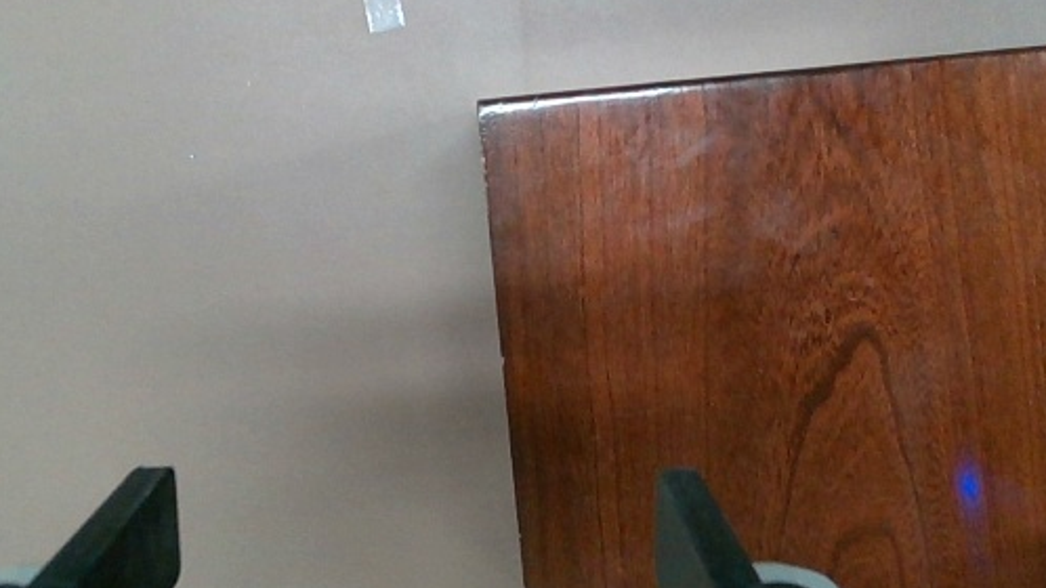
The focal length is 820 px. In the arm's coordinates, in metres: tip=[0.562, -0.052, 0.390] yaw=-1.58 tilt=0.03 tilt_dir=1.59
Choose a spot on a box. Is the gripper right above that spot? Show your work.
Box: at (799, 362)
Going straight down, the gripper lands at: (471, 221)
Gap right in the picture ≈ 0.146 m
Gap up in the picture ≈ -0.035 m
Picture right, in the arm's axes = (cos(yaw), sin(yaw)) = (cos(-1.58), sin(-1.58)) = (-0.009, -1.000)
Picture up, in the arm's axes = (-sin(yaw), cos(yaw)) = (1.000, -0.009)
Move = gap right × picture right + gap up × picture up = 0.146 × (-0.009, -1.000) + (-0.035) × (1.000, -0.009) = (-0.036, -0.146) m
New position = tip + move = (0.562, -0.052) + (-0.036, -0.146) = (0.526, -0.198) m
Distance to move = √((-0.036)² + (-0.146)²) = 0.150 m
Lined up (within 0.02 m)? 0.150 ≥ 0.02, so no
